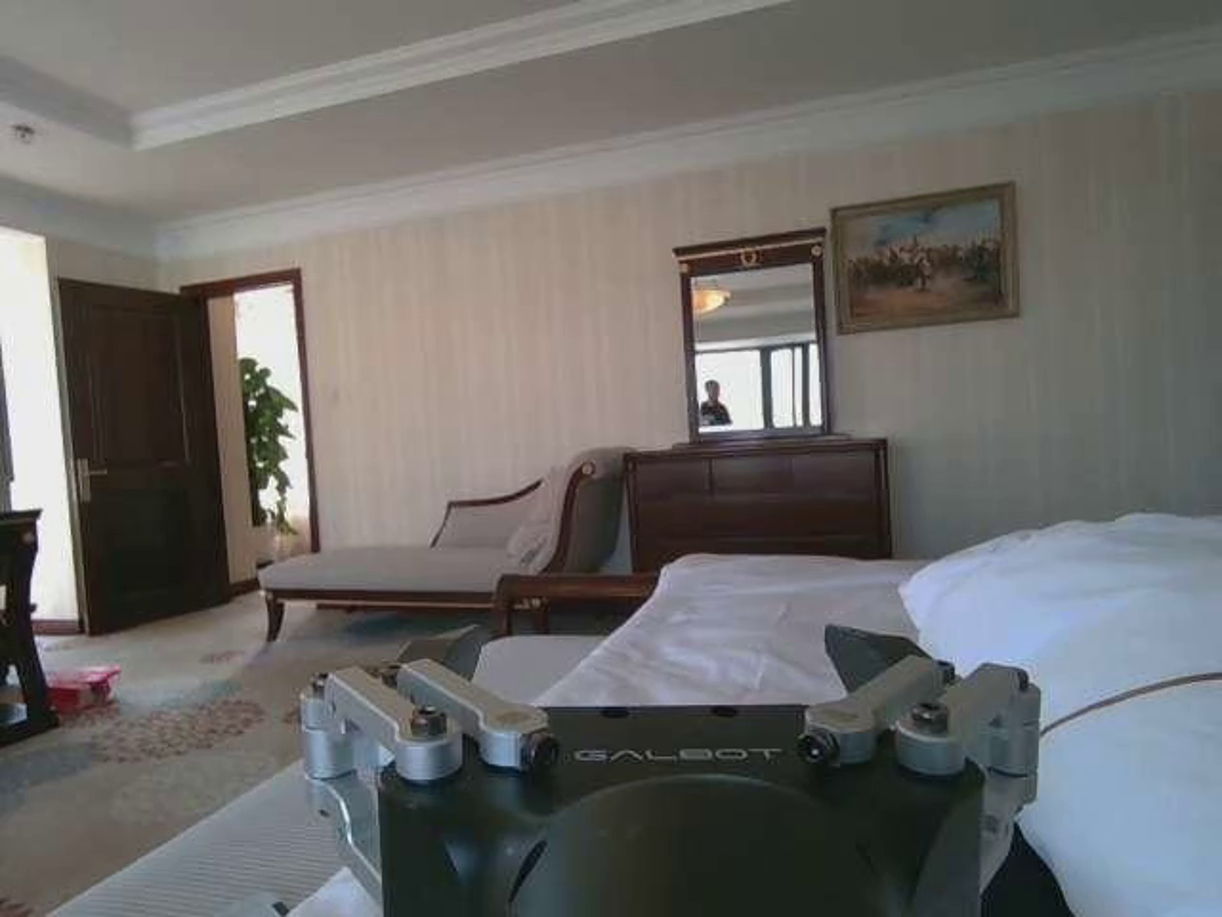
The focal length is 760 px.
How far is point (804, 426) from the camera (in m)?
3.69
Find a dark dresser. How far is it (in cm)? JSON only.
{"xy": [783, 495], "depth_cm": 330.4}
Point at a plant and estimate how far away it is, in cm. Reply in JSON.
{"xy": [264, 405], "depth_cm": 508.7}
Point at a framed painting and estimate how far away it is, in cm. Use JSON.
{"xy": [927, 258], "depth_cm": 351.4}
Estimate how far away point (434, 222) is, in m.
4.26
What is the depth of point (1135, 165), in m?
3.25
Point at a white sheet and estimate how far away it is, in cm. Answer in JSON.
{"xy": [728, 631], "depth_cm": 122.2}
